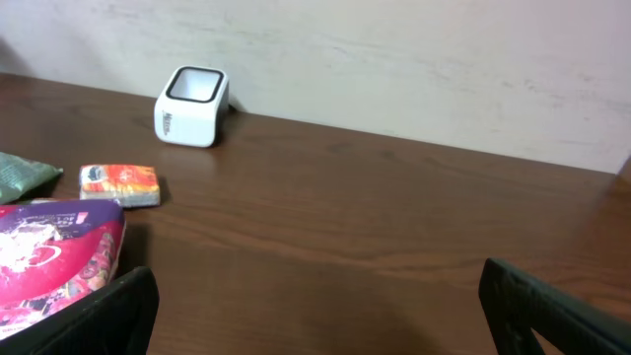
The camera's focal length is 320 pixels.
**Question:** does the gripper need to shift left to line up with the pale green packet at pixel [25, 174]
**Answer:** yes

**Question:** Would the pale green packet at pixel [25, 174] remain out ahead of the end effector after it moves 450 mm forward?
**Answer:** no

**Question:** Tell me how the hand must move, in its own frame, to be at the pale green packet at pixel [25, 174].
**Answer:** 295 mm left, 61 mm down, 221 mm forward

